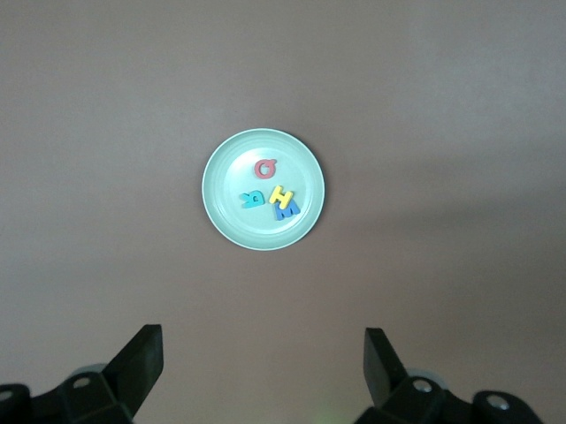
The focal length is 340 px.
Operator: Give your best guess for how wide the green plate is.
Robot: 197mm.
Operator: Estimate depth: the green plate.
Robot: 575mm.
